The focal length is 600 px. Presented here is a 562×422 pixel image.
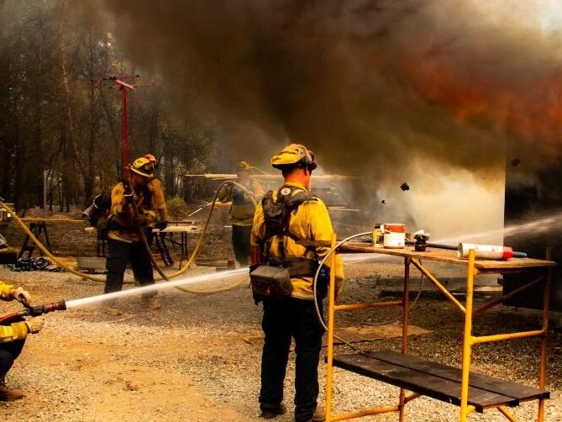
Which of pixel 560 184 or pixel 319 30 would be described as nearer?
pixel 560 184

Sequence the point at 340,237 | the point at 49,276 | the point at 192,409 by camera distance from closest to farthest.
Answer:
the point at 192,409 → the point at 49,276 → the point at 340,237

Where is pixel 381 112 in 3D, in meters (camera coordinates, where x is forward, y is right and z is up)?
(8.46, 1.43, 1.40)

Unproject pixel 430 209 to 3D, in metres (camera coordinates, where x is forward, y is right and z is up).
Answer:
(14.72, 3.69, 0.03)

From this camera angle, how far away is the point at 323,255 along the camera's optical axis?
388cm

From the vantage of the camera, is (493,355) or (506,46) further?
(506,46)

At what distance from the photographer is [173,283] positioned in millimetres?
8055

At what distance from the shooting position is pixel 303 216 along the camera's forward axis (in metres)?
3.84

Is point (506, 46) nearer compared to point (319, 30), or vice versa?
point (506, 46)

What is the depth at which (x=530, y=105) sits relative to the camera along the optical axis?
648 centimetres

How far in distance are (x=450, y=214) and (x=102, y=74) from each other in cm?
1570

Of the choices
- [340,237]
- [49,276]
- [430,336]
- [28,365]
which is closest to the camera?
[28,365]

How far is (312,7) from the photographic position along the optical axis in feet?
26.0

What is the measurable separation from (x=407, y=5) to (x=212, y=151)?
19167 millimetres

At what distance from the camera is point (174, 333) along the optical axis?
648 cm

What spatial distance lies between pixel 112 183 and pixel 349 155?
14.3m

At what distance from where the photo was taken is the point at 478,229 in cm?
1313

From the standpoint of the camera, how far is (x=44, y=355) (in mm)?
5604

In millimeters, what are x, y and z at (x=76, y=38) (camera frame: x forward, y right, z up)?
(22537, -7428, 6281)

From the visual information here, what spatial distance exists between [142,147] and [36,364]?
20143 millimetres

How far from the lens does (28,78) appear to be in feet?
72.9

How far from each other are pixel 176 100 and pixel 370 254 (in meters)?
8.72

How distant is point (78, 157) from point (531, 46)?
17.5 m
